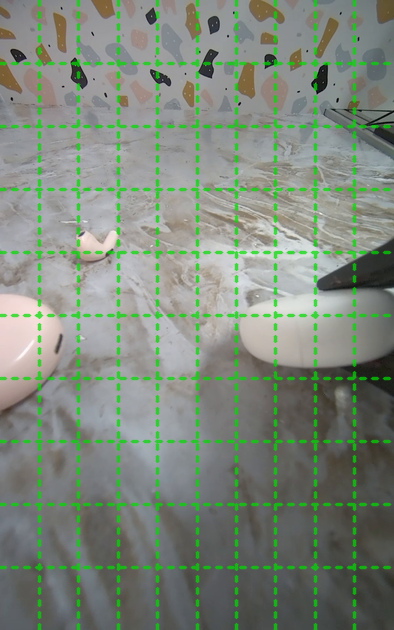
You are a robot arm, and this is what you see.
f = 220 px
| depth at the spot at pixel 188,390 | 8.6 centimeters |
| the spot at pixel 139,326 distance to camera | 10.5 centimeters |
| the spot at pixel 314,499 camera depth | 6.6 centimeters |
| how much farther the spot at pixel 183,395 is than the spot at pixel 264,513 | 2.1 centimeters |
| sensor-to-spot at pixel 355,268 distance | 7.2 centimeters |
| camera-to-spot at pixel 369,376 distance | 6.8 centimeters |
